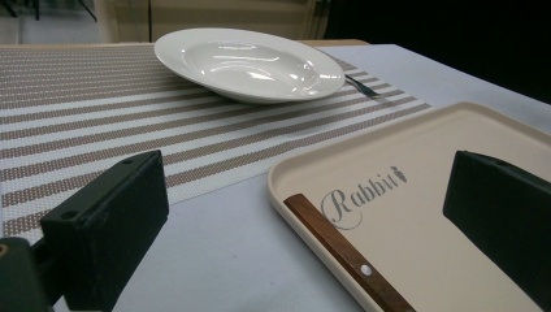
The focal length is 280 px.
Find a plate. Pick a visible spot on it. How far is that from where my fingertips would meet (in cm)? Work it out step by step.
Where the fingertips would meet: at (300, 161), depth ≈ 11.2 cm
Plate: at (257, 68), depth ≈ 37.1 cm
Forward = object depth − fingertip depth = 37.1 − 11.2 = 25.9 cm
Right of the fingertips ≈ -3.3 cm
Down from the fingertips ≈ -11.8 cm
Straight-line distance = √(forward² + right² + down²) = √(25.9² + (-3.3)² + (-11.8)²) = 28.7 cm
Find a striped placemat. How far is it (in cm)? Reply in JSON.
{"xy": [98, 107], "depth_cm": 24.6}
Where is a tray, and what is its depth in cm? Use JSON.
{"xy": [393, 161], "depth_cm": 25.7}
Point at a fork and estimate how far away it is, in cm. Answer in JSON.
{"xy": [364, 89], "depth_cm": 40.0}
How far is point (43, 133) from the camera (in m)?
0.21
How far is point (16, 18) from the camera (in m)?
2.27
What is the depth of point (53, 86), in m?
0.26
